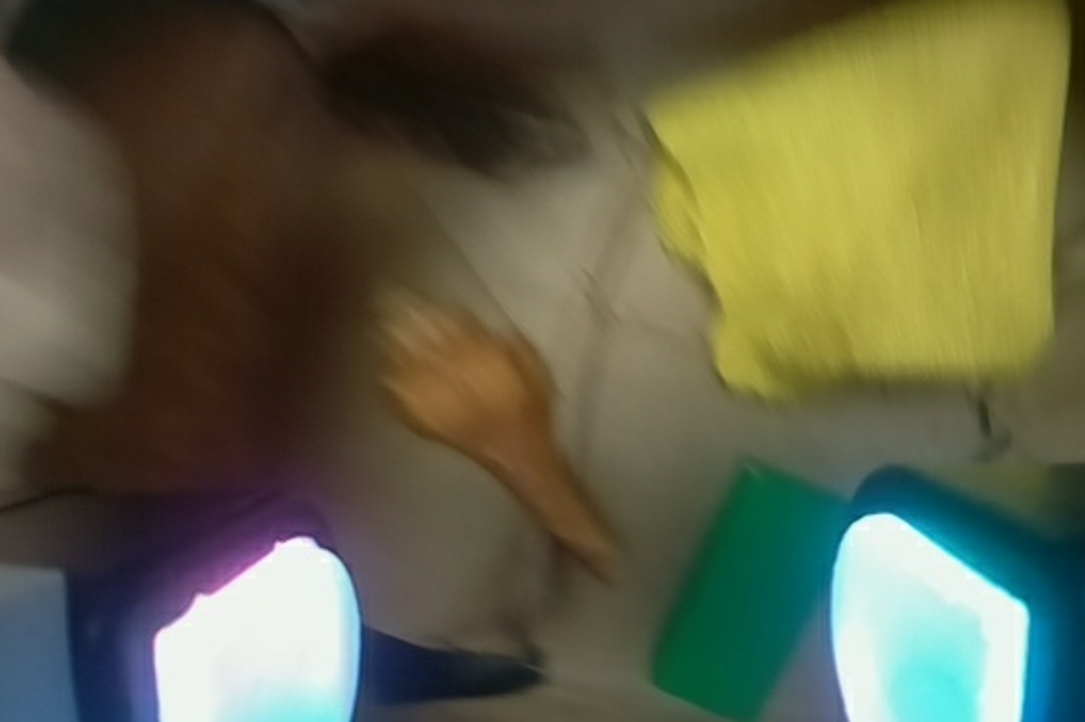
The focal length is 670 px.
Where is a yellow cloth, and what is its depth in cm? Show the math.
Position in the image: (890, 188)
Opposite edges: (655, 207), (1057, 174)
Apparent span = sqrt((1057 - 655)^2 + (207 - 174)^2) = 403 px
True span: about 7.7 cm
Distance from the camera = focal length * true span / apparent span = 670 * 7.7 / 403 = 12.8 cm
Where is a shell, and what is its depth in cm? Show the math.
Position in the image: (485, 422)
Opposite edges: (478, 465), (549, 375)
Apparent span = sqrt((549 - 478)^2 + (465 - 375)^2) = 115 px
True span: about 2.8 cm
Distance from the camera = focal length * true span / apparent span = 670 * 2.8 / 115 = 16.3 cm
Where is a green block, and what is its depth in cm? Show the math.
Position in the image: (747, 589)
Opposite edges: (696, 706), (804, 479)
Apparent span = sqrt((804 - 696)^2 + (706 - 479)^2) = 251 px
True span: about 6.3 cm
Distance from the camera = focal length * true span / apparent span = 670 * 6.3 / 251 = 16.8 cm
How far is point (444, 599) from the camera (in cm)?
17.0
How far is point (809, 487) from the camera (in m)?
0.161
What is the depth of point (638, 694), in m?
0.167
